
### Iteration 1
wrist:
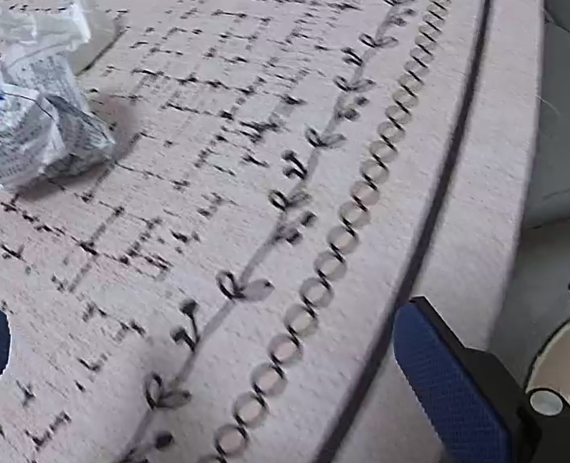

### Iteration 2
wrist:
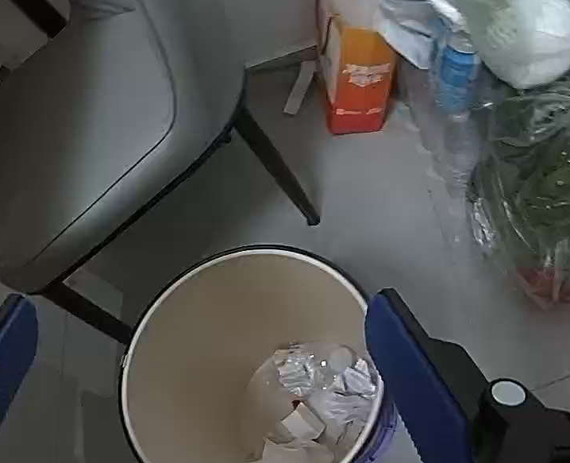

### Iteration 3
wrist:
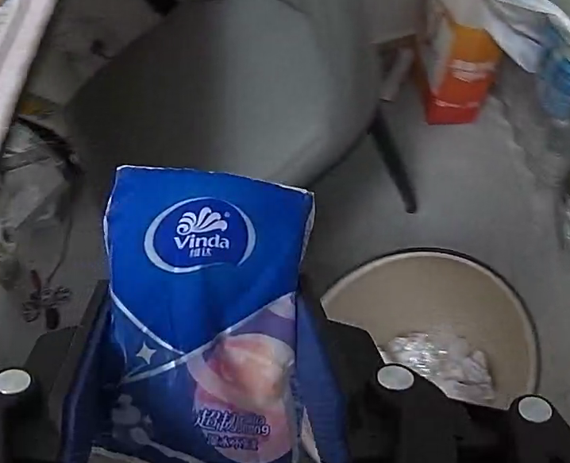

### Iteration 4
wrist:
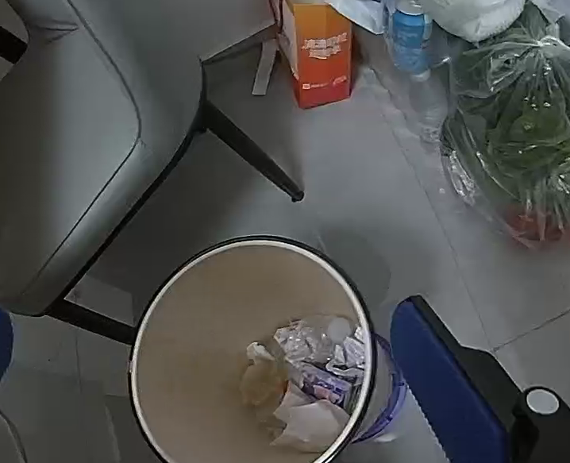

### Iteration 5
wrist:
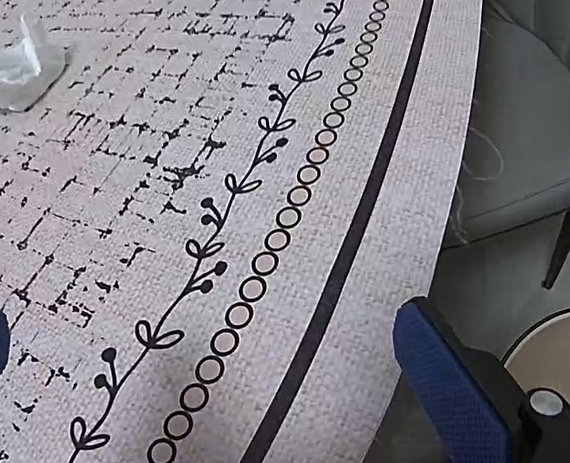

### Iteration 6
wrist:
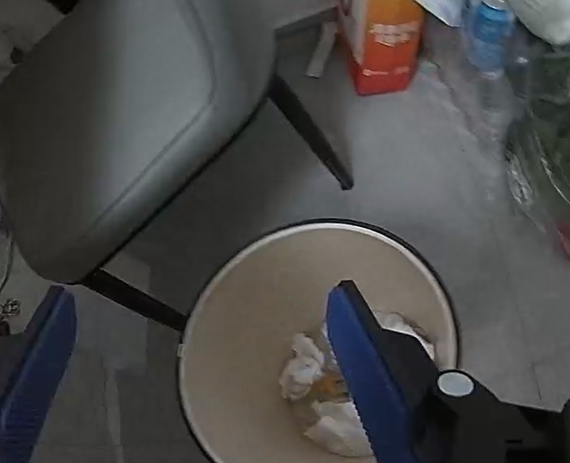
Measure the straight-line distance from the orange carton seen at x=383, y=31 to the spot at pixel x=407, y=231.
~352 mm

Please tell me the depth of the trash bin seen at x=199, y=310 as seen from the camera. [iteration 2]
~498 mm

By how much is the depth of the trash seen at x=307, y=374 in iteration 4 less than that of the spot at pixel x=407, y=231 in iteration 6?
227 mm

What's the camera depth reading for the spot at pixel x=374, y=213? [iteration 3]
~976 mm

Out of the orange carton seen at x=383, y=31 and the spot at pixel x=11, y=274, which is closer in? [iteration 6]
The orange carton seen at x=383, y=31

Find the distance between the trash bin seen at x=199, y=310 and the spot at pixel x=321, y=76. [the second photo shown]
~673 mm

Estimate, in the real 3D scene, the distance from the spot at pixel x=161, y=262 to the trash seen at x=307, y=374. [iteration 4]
~496 mm

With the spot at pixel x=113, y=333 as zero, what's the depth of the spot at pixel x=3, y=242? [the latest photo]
~206 mm

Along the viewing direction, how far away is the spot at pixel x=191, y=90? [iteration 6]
~527 mm

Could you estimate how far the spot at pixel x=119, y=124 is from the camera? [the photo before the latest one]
~259 mm

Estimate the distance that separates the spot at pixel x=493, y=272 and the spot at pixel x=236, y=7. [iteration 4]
~738 mm

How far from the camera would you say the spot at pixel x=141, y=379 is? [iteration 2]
~448 mm

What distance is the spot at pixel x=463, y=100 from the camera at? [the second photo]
~660 mm

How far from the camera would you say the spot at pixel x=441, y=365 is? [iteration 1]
~95 mm

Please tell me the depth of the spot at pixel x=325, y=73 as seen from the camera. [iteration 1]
~241 mm

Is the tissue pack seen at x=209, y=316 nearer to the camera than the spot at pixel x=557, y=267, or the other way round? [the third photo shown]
The tissue pack seen at x=209, y=316

